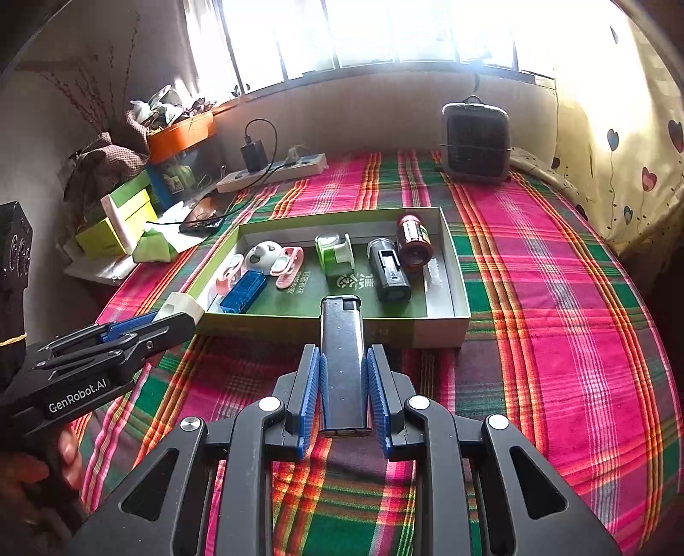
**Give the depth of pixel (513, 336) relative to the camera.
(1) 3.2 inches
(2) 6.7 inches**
2

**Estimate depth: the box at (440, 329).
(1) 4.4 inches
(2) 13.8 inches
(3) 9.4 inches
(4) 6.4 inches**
4

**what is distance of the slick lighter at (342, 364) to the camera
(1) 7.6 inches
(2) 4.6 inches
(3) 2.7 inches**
2

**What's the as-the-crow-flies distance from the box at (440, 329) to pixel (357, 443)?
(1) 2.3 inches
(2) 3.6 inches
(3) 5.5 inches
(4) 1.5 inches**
2

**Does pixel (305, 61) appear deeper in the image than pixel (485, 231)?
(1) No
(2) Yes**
2

